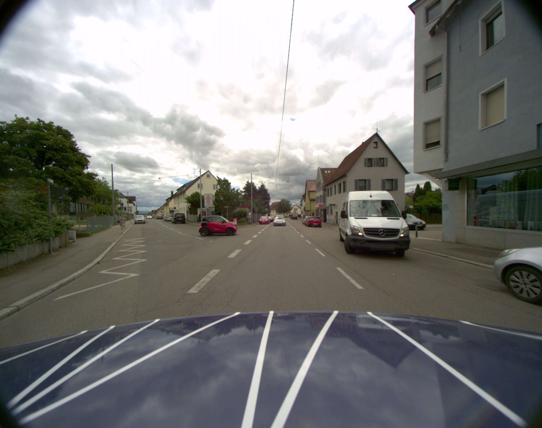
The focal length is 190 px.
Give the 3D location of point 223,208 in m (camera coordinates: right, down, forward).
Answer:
(-7.37, -1.23, 28.92)

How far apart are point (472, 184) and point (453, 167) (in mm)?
1139

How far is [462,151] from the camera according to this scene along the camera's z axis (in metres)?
8.74

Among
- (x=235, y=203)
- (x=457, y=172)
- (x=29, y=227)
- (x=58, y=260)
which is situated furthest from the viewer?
(x=235, y=203)

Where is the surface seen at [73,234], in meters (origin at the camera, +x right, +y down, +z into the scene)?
(-12.06, 1.09, 11.59)

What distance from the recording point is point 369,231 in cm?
633

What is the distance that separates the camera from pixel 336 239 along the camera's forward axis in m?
12.6

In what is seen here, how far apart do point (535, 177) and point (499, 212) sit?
5.20 ft

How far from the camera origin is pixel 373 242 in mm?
6221

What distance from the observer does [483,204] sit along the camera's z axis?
10.5m

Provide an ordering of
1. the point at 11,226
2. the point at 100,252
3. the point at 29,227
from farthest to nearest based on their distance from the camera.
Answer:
the point at 100,252 > the point at 29,227 > the point at 11,226

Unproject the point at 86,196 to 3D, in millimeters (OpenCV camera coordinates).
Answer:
(-20993, -2210, 21509)

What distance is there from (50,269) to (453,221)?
53.9ft

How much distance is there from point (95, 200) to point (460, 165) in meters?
97.6

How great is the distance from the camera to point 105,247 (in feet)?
34.9

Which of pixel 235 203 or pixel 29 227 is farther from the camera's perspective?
pixel 235 203

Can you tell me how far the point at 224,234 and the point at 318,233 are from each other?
835cm

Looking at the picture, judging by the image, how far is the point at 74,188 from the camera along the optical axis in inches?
698

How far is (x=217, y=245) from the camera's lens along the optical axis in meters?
10.6

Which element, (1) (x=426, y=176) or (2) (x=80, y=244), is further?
(2) (x=80, y=244)

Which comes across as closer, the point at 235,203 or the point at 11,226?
the point at 11,226

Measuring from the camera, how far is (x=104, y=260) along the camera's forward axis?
770 cm

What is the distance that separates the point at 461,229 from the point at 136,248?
53.1 ft
